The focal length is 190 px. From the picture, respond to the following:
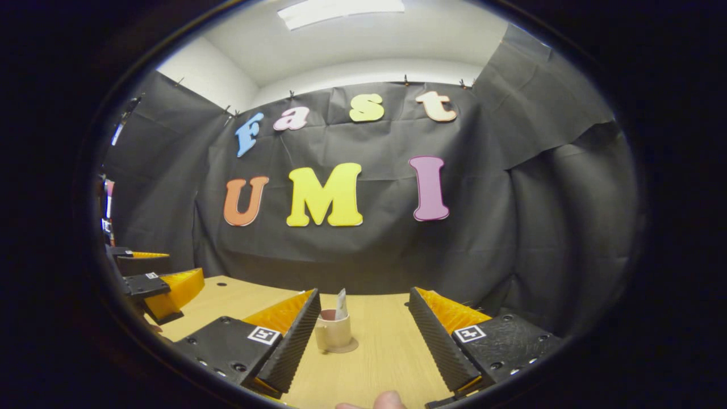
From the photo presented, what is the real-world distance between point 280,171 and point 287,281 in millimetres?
649

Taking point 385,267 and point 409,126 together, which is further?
point 409,126

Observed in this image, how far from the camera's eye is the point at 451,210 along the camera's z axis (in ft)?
2.416

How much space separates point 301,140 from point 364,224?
655 millimetres

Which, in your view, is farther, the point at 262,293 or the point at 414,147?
the point at 414,147

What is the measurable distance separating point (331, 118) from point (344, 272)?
0.965m

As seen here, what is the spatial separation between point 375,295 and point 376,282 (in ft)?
0.250

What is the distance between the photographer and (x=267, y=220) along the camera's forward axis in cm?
81.9

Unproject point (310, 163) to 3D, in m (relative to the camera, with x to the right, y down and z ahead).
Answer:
(-0.282, -0.270, 0.880)

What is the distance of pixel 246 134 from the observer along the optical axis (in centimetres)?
102.7

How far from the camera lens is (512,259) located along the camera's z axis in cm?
61.6

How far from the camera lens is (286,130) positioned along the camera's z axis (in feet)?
3.194

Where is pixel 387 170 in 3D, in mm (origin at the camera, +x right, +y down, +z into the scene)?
(104, -208, 822)

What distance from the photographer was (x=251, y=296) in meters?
0.586

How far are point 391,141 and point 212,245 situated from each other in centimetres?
125.4

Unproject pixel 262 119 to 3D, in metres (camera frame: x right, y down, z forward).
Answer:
(-0.780, -0.778, 1.051)

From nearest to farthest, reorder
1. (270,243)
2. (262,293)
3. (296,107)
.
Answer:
1. (262,293)
2. (270,243)
3. (296,107)

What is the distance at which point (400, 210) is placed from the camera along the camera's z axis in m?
0.759

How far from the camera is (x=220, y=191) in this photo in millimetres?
912

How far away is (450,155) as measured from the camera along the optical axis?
772 mm

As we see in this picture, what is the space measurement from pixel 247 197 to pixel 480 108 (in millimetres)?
1542

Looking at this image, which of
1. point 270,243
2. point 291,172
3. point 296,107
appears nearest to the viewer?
point 270,243
